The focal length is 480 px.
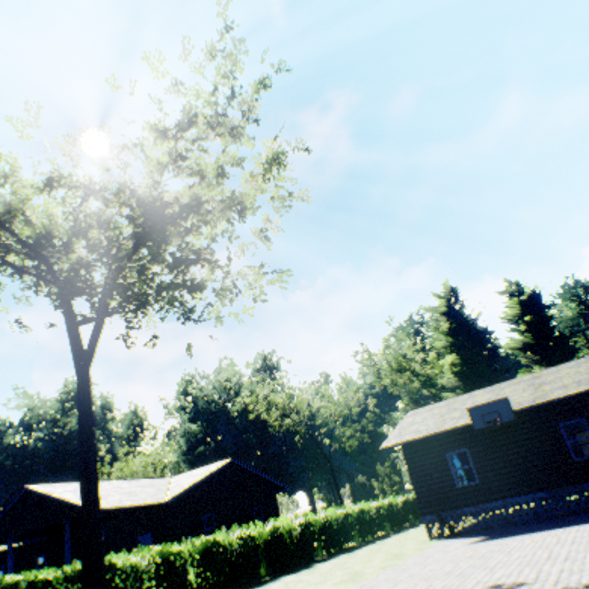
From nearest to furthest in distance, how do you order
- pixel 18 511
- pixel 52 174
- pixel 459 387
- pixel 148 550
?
pixel 148 550 → pixel 52 174 → pixel 18 511 → pixel 459 387

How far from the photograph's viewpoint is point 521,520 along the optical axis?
72.6ft

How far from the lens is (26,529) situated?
968 inches

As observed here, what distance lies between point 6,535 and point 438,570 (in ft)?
78.5

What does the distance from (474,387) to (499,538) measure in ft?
130

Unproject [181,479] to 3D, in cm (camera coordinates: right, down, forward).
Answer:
(-729, 1206, 3028)

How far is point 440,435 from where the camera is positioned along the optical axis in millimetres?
23270

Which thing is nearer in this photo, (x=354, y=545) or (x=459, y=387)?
(x=354, y=545)

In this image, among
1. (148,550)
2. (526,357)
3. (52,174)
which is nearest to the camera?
(148,550)

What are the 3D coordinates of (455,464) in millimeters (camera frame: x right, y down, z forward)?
(10227, 11004, 30640)

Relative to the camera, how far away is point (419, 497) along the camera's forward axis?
75.4ft

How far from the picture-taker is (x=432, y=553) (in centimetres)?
1714

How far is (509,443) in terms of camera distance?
71.1 ft

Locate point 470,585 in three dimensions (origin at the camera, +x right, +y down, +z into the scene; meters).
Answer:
(3.81, 6.36, 10.28)

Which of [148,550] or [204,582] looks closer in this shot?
[148,550]

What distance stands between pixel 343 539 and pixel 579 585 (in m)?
23.6

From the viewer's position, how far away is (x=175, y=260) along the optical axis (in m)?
16.6

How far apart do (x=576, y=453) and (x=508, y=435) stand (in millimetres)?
10251

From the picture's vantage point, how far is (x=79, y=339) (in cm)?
1755

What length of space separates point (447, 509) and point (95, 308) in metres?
17.9

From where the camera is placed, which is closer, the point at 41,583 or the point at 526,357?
the point at 41,583

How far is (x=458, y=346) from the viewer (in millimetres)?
57197

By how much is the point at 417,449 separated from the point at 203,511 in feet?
43.3
